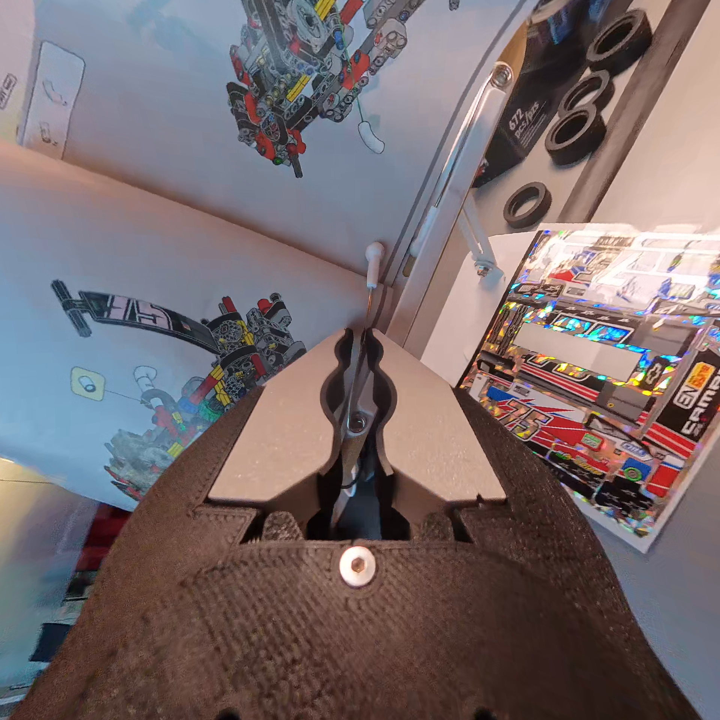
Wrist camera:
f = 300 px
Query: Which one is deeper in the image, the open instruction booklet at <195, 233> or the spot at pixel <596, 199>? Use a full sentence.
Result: Checking the spot at pixel <596, 199> against the open instruction booklet at <195, 233>, the farther from the camera turns out to be the spot at pixel <596, 199>.
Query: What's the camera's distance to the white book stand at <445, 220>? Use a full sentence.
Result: Relative to the camera, the white book stand at <445, 220> sits at a depth of 153 mm.
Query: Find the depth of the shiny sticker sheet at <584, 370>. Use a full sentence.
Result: The camera is separated from the shiny sticker sheet at <584, 370> by 225 mm.
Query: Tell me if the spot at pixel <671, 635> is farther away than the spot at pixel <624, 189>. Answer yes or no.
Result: No
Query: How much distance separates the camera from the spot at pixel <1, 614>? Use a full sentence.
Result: From the viewpoint of this photo, the spot at pixel <1, 614> is 3371 mm away.
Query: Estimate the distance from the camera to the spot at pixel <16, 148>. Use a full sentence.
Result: Relative to the camera, the spot at pixel <16, 148> sits at a depth of 125 mm.
